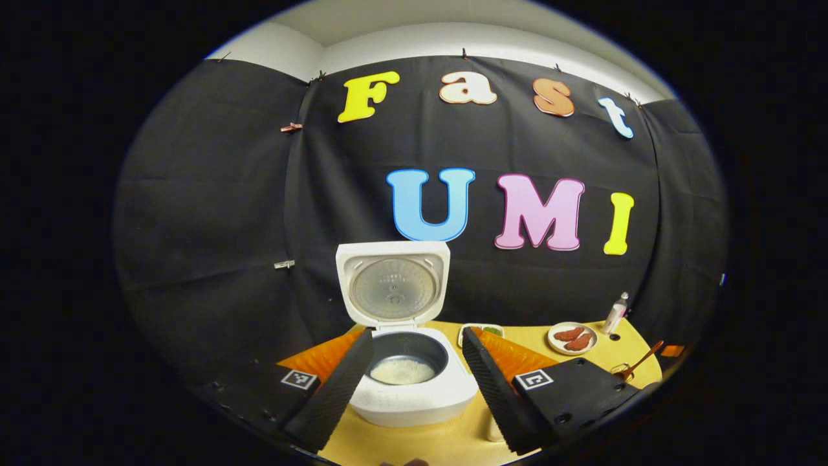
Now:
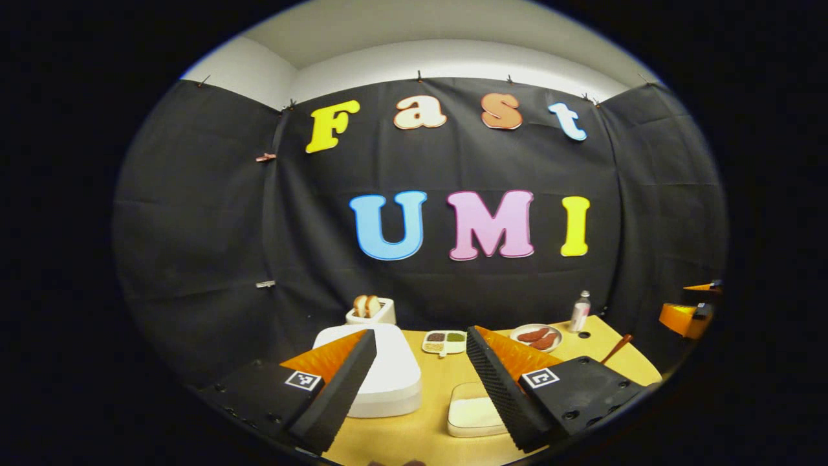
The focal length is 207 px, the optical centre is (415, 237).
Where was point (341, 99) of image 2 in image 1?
[377, 70]
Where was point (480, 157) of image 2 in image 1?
[534, 140]
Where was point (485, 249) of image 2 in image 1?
[532, 239]
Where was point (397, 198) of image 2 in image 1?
[442, 175]
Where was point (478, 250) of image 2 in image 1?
[525, 239]
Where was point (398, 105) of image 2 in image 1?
[443, 78]
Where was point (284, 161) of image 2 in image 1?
[311, 131]
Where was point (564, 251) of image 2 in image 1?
[606, 249]
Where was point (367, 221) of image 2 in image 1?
[406, 198]
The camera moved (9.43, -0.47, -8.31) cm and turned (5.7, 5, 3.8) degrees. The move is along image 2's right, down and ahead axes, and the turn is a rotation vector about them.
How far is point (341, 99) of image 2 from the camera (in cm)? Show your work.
In image 1: (377, 70)
Lens distortion: too large to triangulate
Depth by eye ≈ 84.7 cm
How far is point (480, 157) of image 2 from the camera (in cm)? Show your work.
In image 1: (534, 140)
Lens distortion: too large to triangulate
Depth by eye ≈ 76.1 cm
